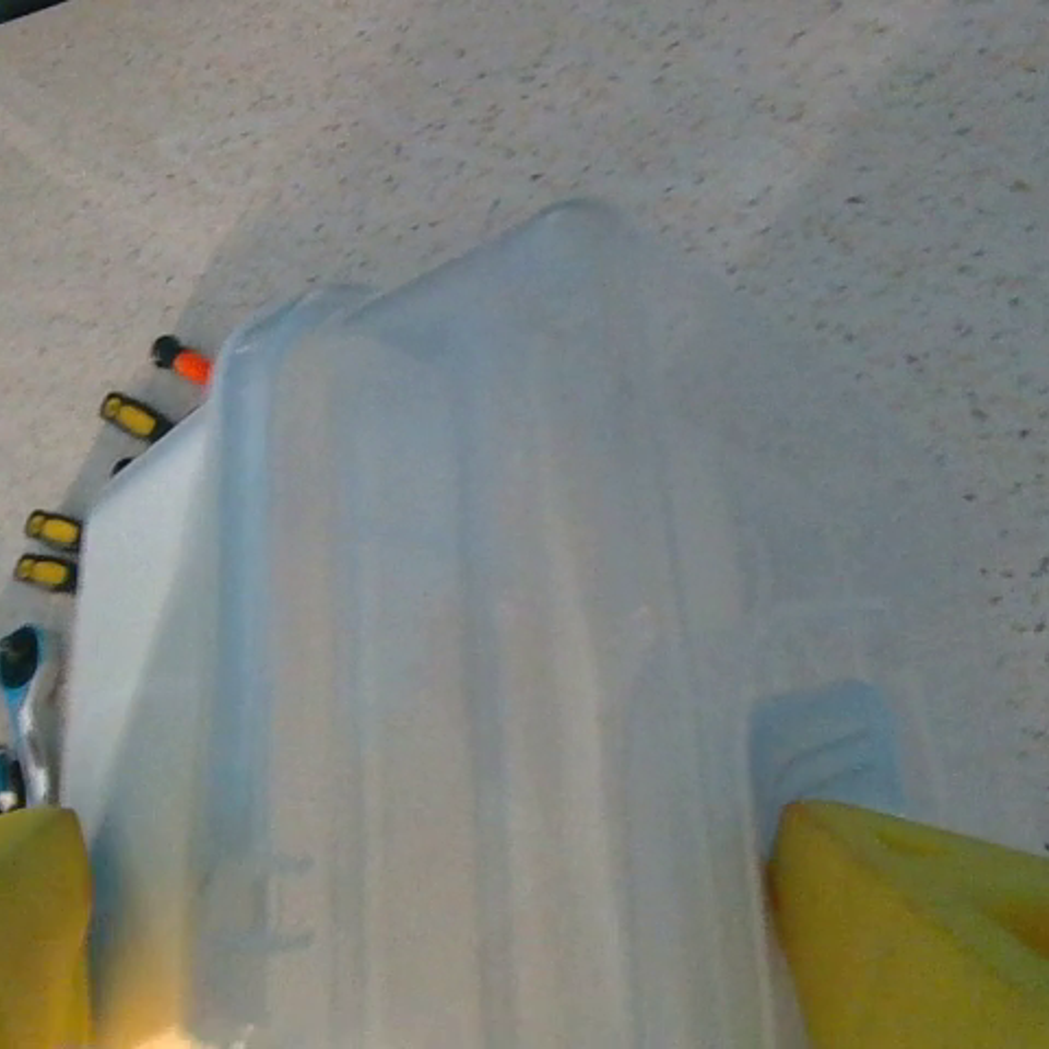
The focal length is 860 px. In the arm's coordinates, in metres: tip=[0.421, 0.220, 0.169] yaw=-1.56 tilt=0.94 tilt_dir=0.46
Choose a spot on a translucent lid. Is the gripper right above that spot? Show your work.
Translucent lid: at (521, 864)
Where the gripper would land: (426, 851)
Gap right in the image ≈ 0.009 m
Gap up in the image ≈ -0.001 m
Image right, in the arm's axes = (cos(yaw), sin(yaw)) = (cos(-1.56), sin(-1.56)) = (0.011, -1.000)
Image up, in the arm's axes = (-sin(yaw), cos(yaw)) = (1.000, 0.011)
Move = gap right * image right + gap up * image up = 0.009 * (0.011, -1.000) + (-0.001) * (1.000, 0.011) = (-0.001, -0.009) m
Target = tip + move = (0.421, 0.220) + (-0.001, -0.009) = (0.420, 0.211) m
Length of the move = sqrt((-0.001)^2 + (-0.009)^2) = 0.009 m
Lined up (within 0.02 m)? 0.009 < 0.02, so yes
